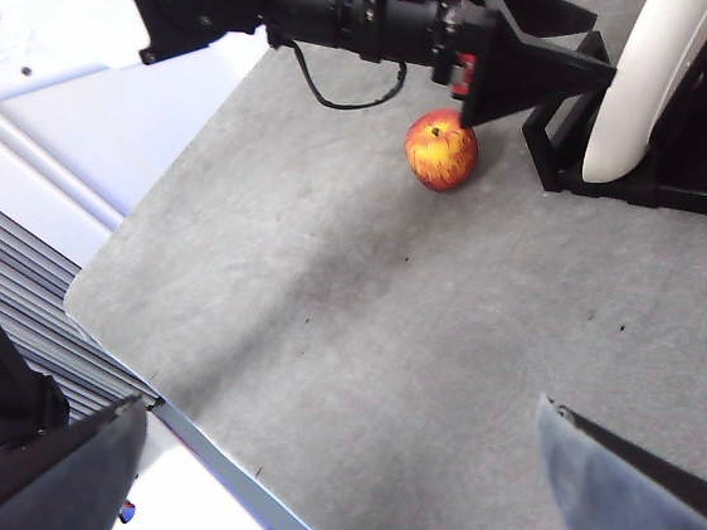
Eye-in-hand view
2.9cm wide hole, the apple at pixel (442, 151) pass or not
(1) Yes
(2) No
(2) No
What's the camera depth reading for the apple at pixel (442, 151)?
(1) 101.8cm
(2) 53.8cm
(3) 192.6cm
(2) 53.8cm
